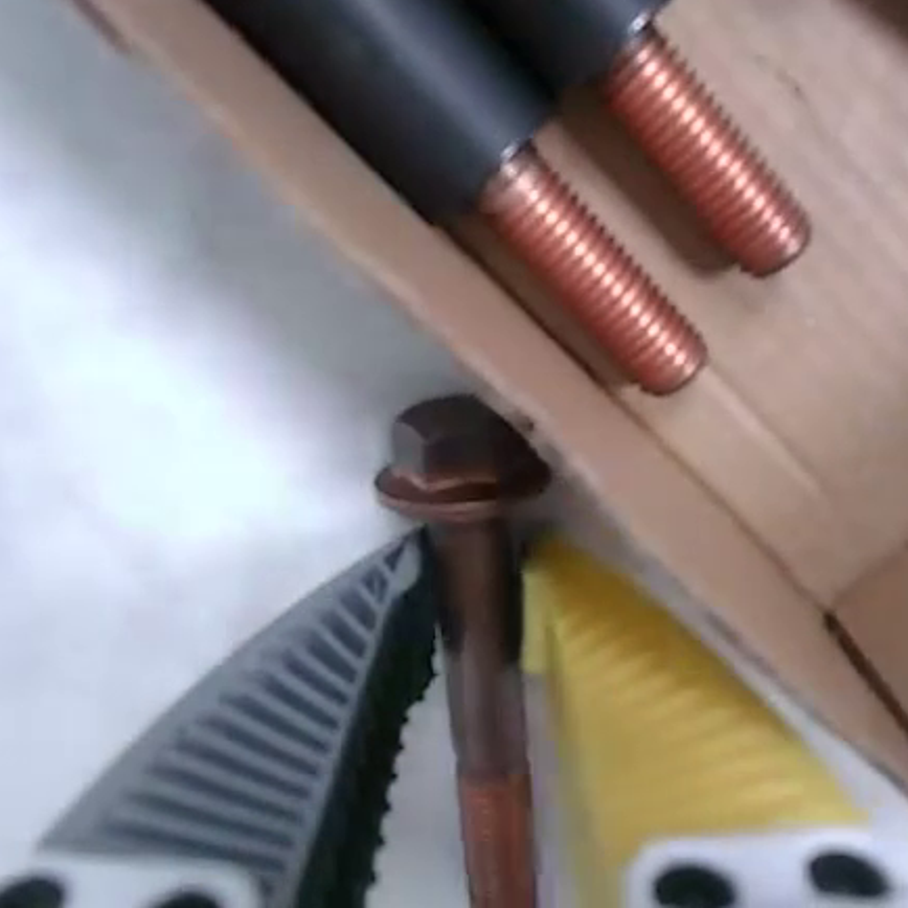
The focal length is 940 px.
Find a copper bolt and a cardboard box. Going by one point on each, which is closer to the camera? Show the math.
Copper bolt: pixel (655, 93), depth ≈ 10.9 cm
Cardboard box: pixel (906, 484), depth ≈ 13.1 cm
Comparison: 10.9 < 13.1
Answer: copper bolt
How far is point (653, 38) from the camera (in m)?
0.109
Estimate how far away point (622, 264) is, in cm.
11.3
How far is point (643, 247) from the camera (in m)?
0.130
